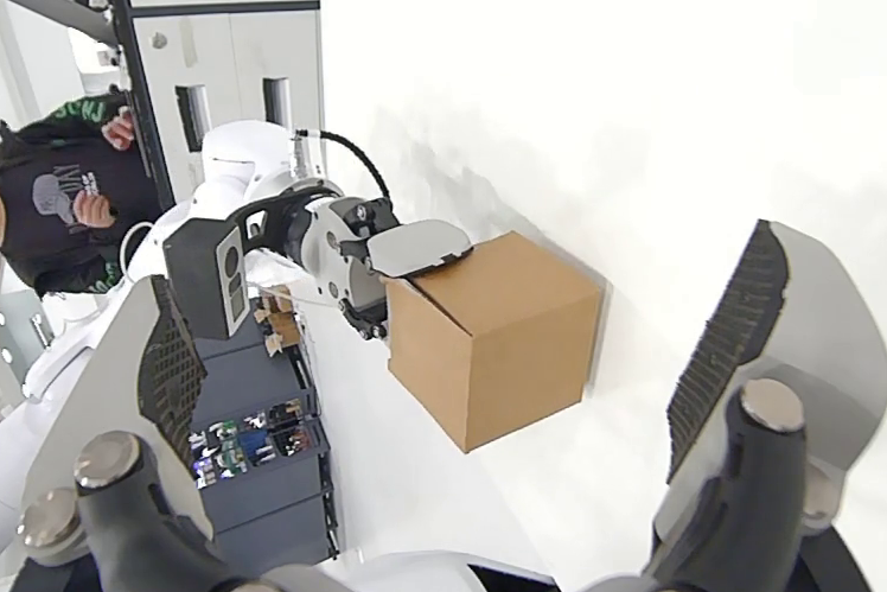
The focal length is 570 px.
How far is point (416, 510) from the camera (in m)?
3.385
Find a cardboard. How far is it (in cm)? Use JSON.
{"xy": [491, 337], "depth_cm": 27.1}
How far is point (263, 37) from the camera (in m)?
0.880
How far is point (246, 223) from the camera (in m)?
0.385
